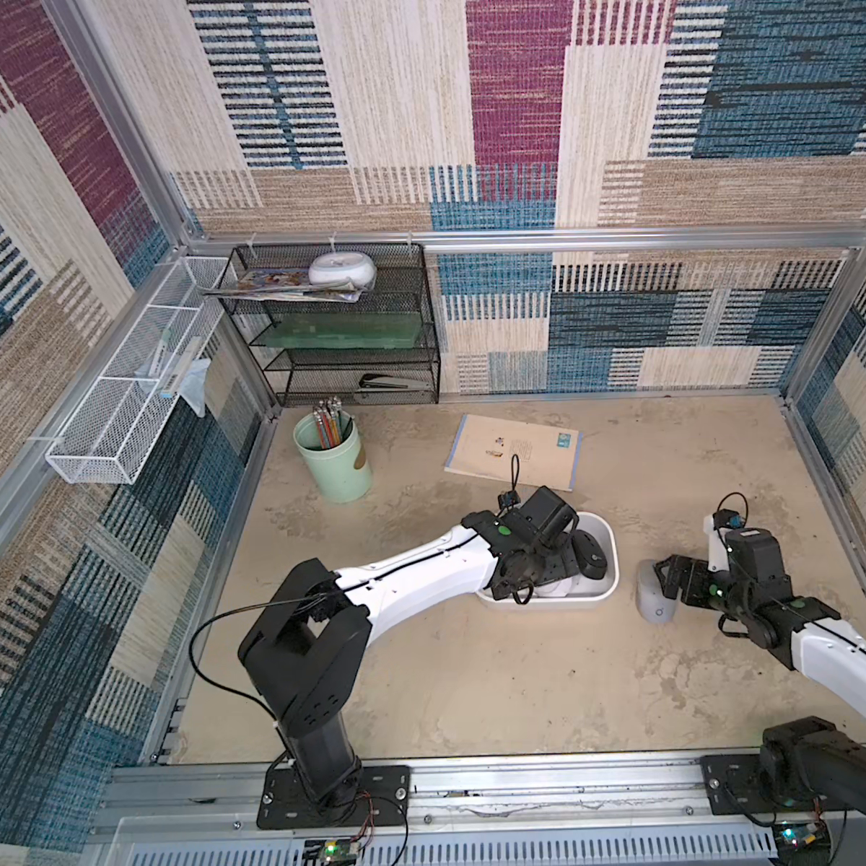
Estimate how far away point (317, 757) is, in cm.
57.6
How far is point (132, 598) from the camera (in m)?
0.82
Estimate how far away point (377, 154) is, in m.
0.85
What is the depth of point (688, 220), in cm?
95.9
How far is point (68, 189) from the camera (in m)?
0.72
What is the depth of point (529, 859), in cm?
70.8
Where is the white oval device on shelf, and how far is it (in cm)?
(358, 269), 89.5 cm
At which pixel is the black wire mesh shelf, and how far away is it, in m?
(371, 352), 1.163 m
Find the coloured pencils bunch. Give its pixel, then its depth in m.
(332, 425), 0.975 m
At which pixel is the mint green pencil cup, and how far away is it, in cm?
(342, 473), 100.8 cm
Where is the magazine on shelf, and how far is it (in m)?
(283, 284), 0.934 m
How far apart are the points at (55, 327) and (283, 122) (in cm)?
42.6
